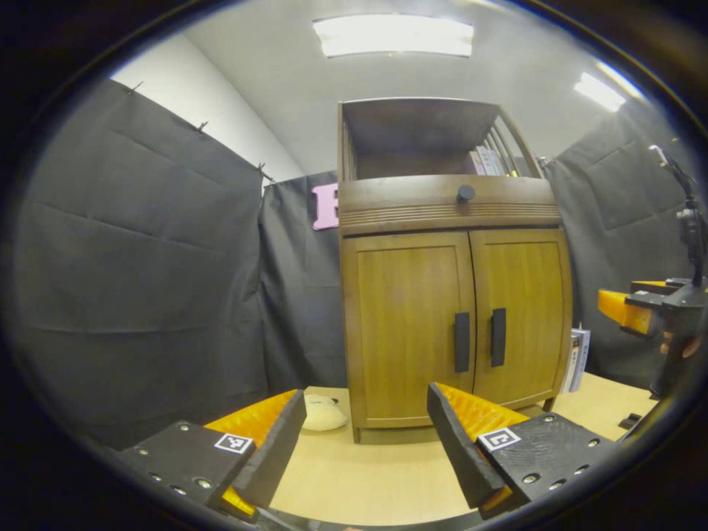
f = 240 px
Distance of the spot at pixel (481, 320) relative to the spot at pixel (542, 200)?
1: 32 centimeters
2: 59 centimeters
3: 9 centimeters
4: 17 centimeters
1: 32 centimeters
Guess how far the spot at pixel (557, 274) is from the lens.
1: 99 centimeters
2: 49 centimeters
3: 34 centimeters
4: 69 centimeters
3: 34 centimeters
In this photo, does the spot at pixel (488, 383) lie less than 66 centimeters from the point the shot was taken from?
1: No
2: Yes
2: Yes
how far away is the spot at pixel (515, 220) from the camera in this shot
1: 38 centimeters
2: 83 centimeters
1: 38 centimeters
Quick one: the spot at pixel (542, 200) nearer the lens than the spot at pixel (488, 419)?
1: Yes
2: No
2: No
Distance of the spot at pixel (557, 274) relative to the spot at pixel (515, 220)?
1: 8 centimeters
2: 15 centimeters
2: 15 centimeters
Could you tell me how far apart the spot at pixel (488, 419) and the spot at pixel (530, 209) really are?
1: 47 centimeters
2: 82 centimeters
1: 47 centimeters
